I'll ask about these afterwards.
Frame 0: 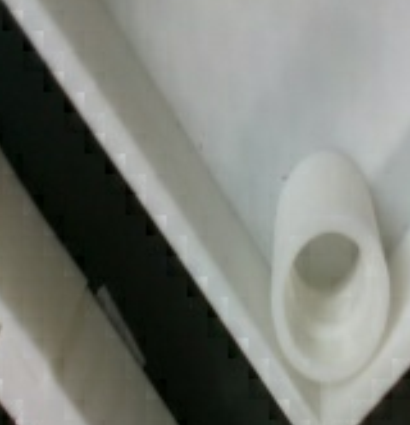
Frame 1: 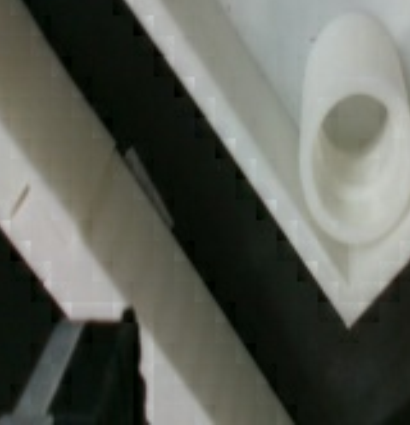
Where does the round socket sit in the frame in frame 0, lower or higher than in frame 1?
lower
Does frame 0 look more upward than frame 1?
yes
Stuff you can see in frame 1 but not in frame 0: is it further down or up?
down
